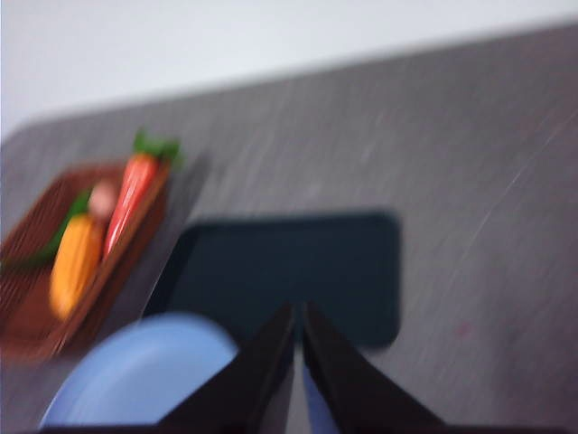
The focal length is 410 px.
As pictured, is the light-blue plate @ column 139, row 374 to the right or the left of the gripper fingers?

Left.

Looking at this photo, which direction (right or left) should the gripper shift to line up with the corn?

Left.

In this photo, which way must the light-blue plate @ column 139, row 374 travel vertically to reach the corn: up or down?

Up.

